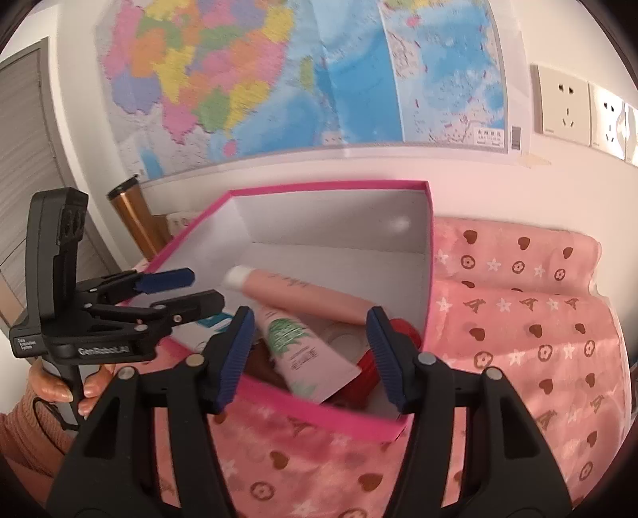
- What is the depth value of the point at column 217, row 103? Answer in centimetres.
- 32 centimetres.
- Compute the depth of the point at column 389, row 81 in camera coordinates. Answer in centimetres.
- 22 centimetres.
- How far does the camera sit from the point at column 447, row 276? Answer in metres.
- 0.28 metres.
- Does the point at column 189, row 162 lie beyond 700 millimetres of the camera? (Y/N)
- N.
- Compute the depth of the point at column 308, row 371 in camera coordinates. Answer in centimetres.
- 17 centimetres.
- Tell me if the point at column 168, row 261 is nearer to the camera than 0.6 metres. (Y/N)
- Y.
